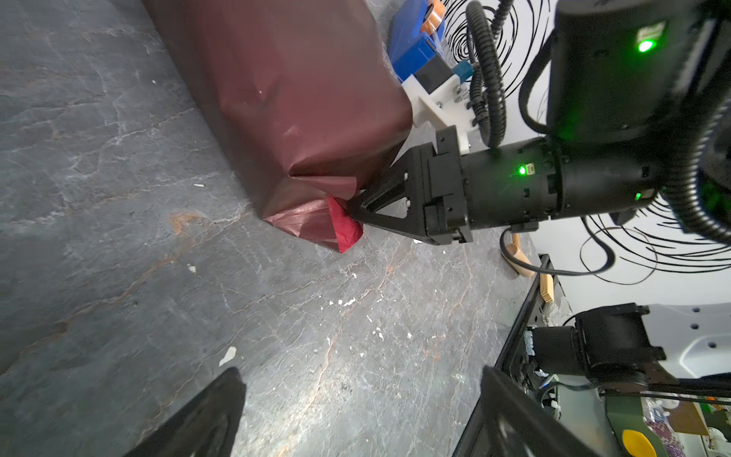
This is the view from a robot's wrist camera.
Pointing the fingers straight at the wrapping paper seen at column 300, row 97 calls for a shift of 38 millimetres left and 86 millimetres up.
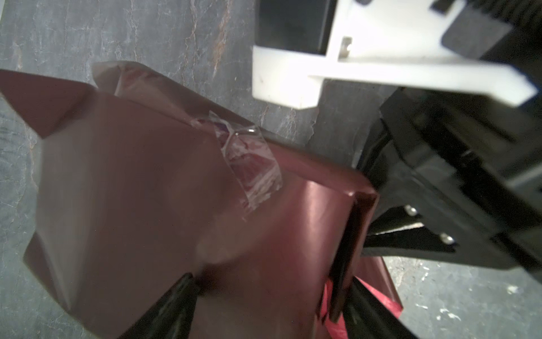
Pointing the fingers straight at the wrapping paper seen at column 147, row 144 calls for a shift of 62 millimetres left and 56 millimetres up.
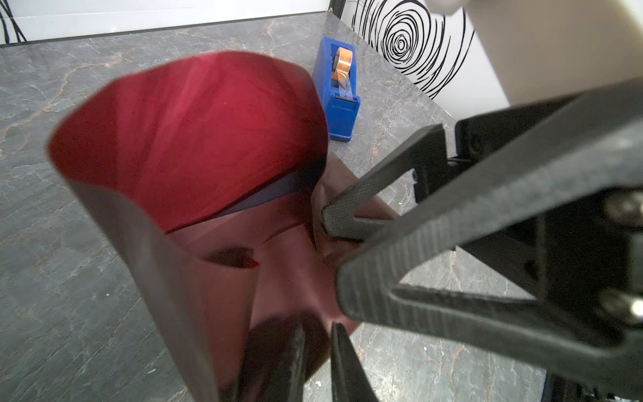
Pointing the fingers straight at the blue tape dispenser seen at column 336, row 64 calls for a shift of 26 millimetres right and 110 millimetres up.
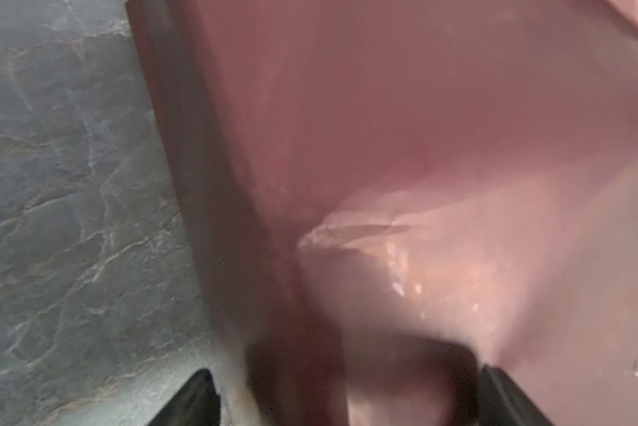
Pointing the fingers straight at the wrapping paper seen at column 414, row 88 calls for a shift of 14 millimetres right and 61 millimetres up.
